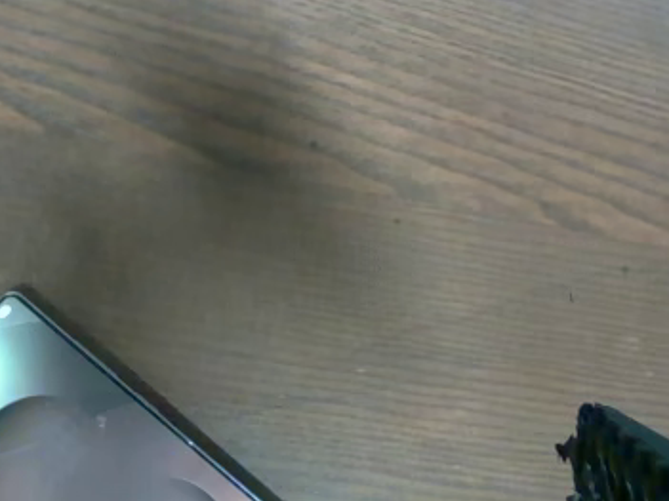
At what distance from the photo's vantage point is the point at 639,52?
377 mm

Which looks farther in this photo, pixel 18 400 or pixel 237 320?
pixel 237 320

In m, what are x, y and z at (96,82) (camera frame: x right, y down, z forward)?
(-0.106, -0.074, 0.264)

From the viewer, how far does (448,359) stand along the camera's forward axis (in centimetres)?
28.4

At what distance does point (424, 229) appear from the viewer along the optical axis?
297mm

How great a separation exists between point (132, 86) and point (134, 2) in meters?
0.04

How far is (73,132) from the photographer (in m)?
0.26

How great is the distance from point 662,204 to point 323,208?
0.20 metres

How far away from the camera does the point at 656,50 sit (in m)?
0.38

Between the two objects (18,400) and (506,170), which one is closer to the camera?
(18,400)

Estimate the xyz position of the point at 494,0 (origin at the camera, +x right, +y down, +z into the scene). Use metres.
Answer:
(0.091, -0.142, 0.351)

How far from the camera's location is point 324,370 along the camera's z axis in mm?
264

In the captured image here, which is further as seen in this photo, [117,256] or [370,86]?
[370,86]

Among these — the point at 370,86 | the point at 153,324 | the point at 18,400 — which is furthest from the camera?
the point at 370,86

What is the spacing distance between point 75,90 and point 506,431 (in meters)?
0.24

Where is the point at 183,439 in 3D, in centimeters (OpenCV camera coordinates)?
(-5.6, 7.0, 22.9)

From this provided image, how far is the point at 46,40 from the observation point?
26.2 centimetres

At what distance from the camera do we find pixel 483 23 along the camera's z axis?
344 mm

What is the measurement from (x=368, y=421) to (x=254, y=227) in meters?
0.10

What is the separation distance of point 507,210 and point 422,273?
0.199ft

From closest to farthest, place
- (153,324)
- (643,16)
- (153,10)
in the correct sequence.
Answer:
(153,324) < (153,10) < (643,16)

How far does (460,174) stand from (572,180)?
0.219 feet

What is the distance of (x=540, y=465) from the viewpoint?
284 millimetres
